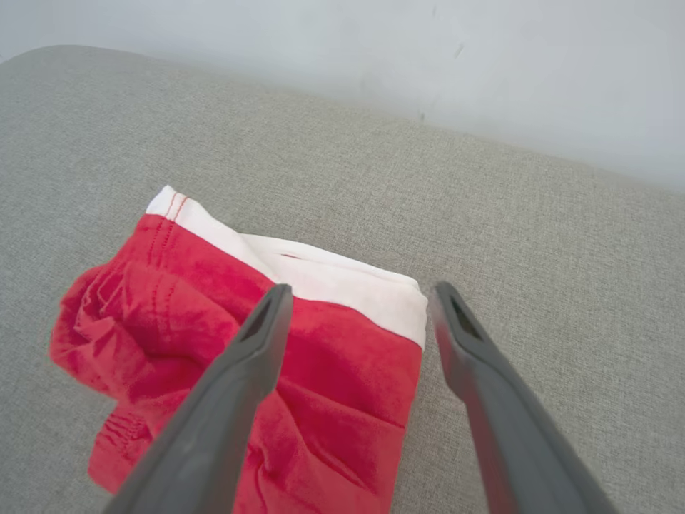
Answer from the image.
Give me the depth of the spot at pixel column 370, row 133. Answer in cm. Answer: Depth: 33.1 centimetres.
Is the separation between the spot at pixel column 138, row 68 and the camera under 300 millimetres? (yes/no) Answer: no
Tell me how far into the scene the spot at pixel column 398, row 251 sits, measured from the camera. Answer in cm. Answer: 24.3 centimetres.
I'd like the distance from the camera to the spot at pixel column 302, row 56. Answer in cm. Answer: 50.3 centimetres or so.
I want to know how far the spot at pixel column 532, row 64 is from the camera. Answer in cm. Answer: Its depth is about 38.1 centimetres.
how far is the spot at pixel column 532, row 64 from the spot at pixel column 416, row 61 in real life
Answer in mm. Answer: 134 millimetres or so.
